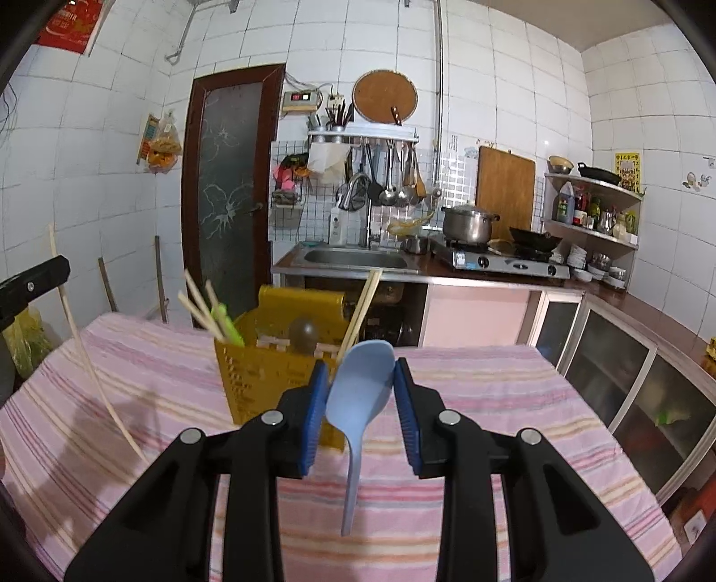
Please give distance of the table seen at <514, 403> from the spot at <356, 65>.
[A] 102.3 centimeters
[B] 173.9 centimeters
[C] 502.7 centimeters
[D] 295.6 centimeters
[B]
Figure out whether the spot at <470, 310> or the spot at <305, 482> is nearer the camera.
[A] the spot at <305, 482>
[B] the spot at <470, 310>
[A]
How much distance separates the camera from the table seen at <514, 403>?
[A] 51.0 centimeters
[B] 35.1 centimeters
[B]
Please report the distance between the lens and the spot at <486, 317>.
[A] 117.0 centimeters
[B] 69.3 centimeters
[C] 41.0 centimeters
[A]
How far is it from the blue spoon seen at <360, 394> over to the yellow utensil basket seen at <264, 381>?
[A] 37.0 centimeters
[B] 19.4 centimeters
[B]
How far away does the blue spoon seen at <360, 394> sit from the point where this was shot?
[A] 4.6 centimeters
[B] 7.1 centimeters
[C] 11.1 centimeters
[C]
How far back from the lens is the yellow utensil basket seen at <264, 381>?
[A] 27.0 centimeters
[B] 58.3 centimeters
[A]
Is the spot at <268, 164> set back farther from the camera than the spot at <543, 329>?
[A] Yes
[B] No
[A]
